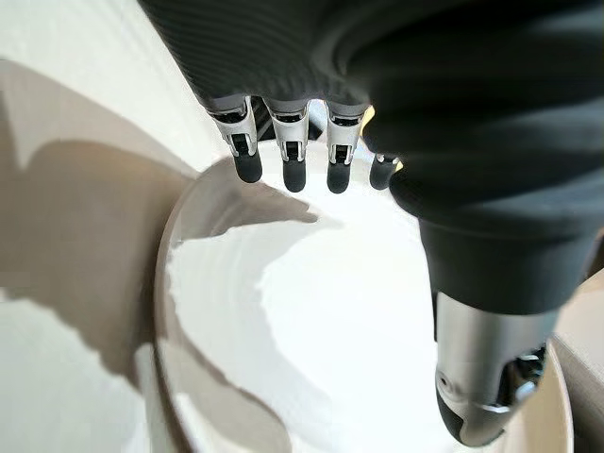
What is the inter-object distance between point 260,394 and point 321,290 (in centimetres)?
7.0

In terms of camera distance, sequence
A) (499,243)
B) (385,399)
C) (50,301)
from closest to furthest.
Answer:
1. (499,243)
2. (50,301)
3. (385,399)

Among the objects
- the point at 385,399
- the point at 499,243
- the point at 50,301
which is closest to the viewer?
the point at 499,243

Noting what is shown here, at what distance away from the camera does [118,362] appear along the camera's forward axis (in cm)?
12.0

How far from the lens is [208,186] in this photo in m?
0.163

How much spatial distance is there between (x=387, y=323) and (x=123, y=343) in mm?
143

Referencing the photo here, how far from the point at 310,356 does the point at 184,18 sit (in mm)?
151

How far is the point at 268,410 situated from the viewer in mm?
136

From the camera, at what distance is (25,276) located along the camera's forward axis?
0.362ft

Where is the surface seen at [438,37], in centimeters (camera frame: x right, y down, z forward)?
(2.1, -3.3, 4.7)

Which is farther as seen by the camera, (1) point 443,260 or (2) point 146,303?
(2) point 146,303

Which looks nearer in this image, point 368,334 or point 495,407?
point 495,407

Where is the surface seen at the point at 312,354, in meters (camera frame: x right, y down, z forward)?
(0.003, 0.061, 0.164)

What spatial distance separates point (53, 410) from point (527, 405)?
24.3 cm

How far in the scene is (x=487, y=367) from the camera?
0.067m

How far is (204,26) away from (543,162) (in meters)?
0.070

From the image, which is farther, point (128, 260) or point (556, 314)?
point (128, 260)

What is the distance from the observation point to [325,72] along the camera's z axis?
2.75 inches

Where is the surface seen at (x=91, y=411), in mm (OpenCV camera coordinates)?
(-77, 60, 106)

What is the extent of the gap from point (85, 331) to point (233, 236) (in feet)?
0.264

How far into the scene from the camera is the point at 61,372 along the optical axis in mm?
106

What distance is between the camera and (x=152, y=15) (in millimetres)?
63

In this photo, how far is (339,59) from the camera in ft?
0.204
